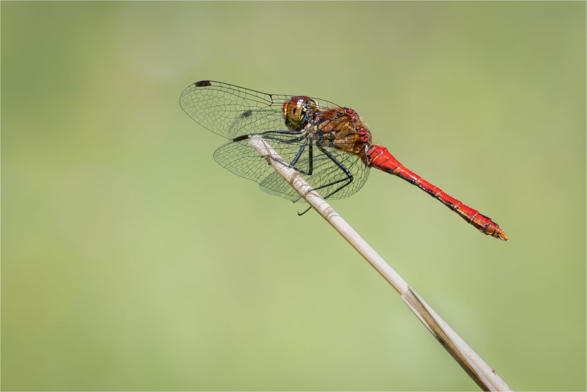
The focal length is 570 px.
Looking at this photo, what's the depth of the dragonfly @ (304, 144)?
7.8 centimeters
